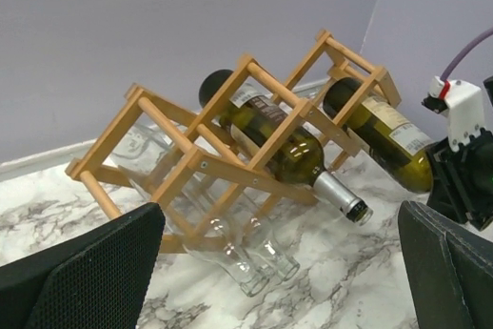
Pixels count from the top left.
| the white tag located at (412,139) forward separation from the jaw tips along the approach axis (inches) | 11 |
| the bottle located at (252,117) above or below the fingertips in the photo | above |
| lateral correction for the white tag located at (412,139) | right |
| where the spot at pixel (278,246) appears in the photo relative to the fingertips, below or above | below |
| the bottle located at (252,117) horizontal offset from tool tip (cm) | 5 left |
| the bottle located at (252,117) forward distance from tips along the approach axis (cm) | 27 |
